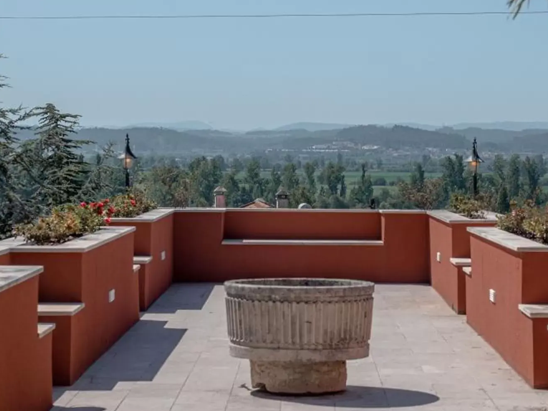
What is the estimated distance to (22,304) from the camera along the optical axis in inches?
271

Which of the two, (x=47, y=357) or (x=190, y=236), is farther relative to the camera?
(x=190, y=236)

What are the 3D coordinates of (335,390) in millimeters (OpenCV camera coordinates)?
(491, 1461, 8446)

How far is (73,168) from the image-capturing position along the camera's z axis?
2218 cm

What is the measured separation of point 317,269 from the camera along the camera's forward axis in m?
16.1

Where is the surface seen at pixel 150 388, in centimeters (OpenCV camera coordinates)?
(-99, 147, 872)

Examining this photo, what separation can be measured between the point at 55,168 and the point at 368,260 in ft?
27.1

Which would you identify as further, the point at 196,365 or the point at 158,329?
the point at 158,329

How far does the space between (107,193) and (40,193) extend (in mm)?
2986

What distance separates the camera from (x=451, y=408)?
7944mm

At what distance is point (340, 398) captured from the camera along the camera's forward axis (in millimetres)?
8328

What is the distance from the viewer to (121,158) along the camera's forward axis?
19.9 metres

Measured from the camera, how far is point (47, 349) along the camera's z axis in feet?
25.2

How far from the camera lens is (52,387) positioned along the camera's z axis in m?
8.39

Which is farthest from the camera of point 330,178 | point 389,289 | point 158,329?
point 330,178

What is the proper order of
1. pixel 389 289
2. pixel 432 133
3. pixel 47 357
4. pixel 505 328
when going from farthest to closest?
pixel 432 133
pixel 389 289
pixel 505 328
pixel 47 357

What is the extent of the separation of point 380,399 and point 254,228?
28.4 ft

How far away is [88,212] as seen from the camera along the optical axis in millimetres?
11209

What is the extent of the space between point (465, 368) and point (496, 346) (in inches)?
30.8

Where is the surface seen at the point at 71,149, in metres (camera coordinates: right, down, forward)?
(-4.19, -1.17, 22.37)

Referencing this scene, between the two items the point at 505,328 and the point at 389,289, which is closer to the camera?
the point at 505,328

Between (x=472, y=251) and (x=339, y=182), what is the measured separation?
113 feet

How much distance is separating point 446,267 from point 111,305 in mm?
5098
